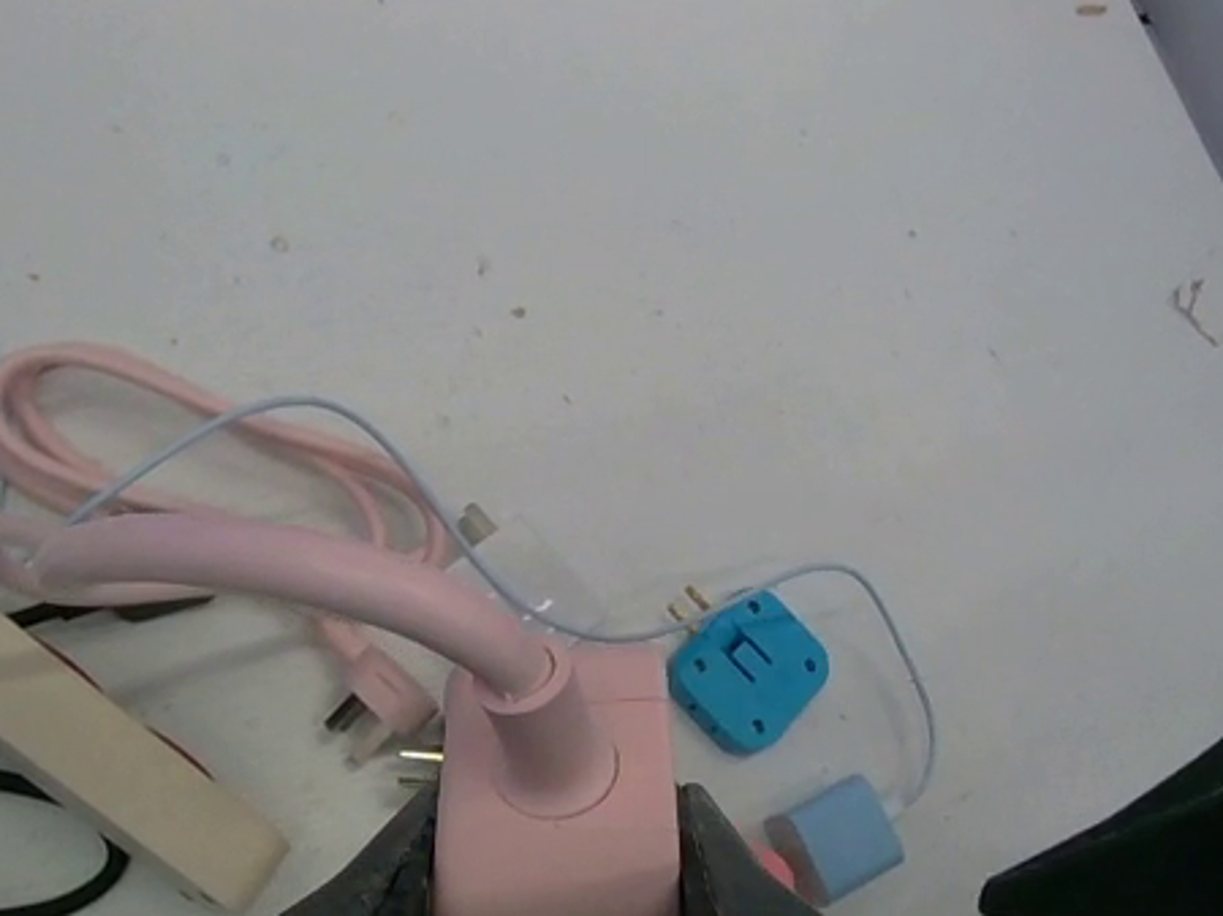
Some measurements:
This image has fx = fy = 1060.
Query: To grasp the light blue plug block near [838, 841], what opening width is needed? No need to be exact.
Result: 5cm, roughly.
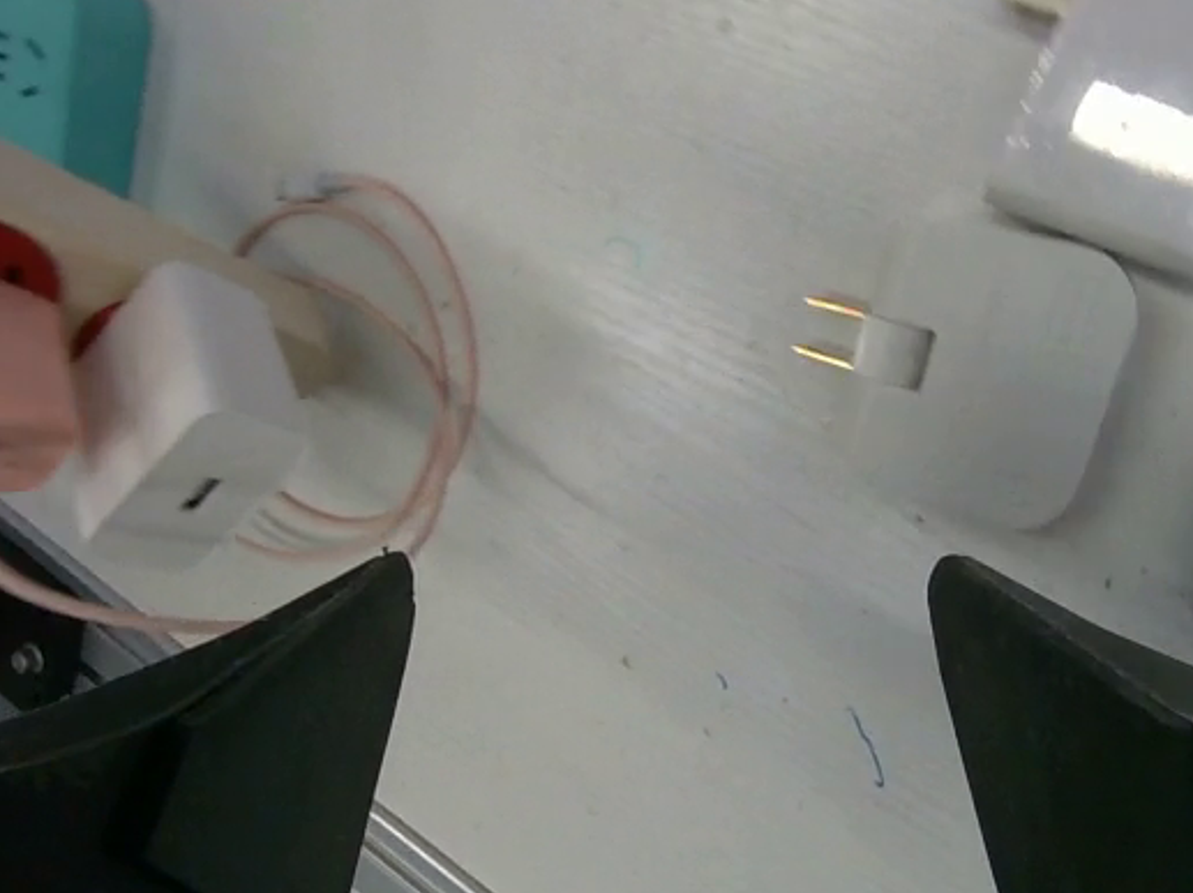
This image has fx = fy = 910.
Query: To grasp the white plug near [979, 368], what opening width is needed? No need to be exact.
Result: 6cm, roughly.
